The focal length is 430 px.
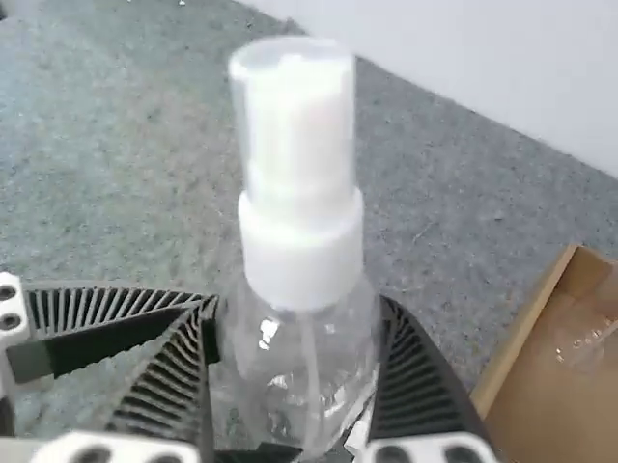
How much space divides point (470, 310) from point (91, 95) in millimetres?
481

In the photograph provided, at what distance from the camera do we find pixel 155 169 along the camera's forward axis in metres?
0.450

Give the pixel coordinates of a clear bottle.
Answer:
[294,357]

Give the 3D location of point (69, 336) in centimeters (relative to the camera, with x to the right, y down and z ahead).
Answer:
(-8.4, 3.5, 14.8)

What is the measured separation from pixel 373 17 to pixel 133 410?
0.560 metres

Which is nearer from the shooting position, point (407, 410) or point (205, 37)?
point (407, 410)

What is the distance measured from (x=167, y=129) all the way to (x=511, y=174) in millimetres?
383

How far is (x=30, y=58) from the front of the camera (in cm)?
55.5

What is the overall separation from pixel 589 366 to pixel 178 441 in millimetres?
388

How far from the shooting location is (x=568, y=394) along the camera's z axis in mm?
351

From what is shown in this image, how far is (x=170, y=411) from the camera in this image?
8.6 centimetres

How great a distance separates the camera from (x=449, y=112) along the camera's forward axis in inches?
21.12

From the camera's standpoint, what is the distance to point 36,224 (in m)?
0.405

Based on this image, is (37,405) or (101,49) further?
(101,49)

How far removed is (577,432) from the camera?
334 mm

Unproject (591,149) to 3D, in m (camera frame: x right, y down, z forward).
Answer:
(0.321, -0.097, 0.512)

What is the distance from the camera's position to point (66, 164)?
44.9 centimetres

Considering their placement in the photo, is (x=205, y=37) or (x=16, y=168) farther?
(x=205, y=37)
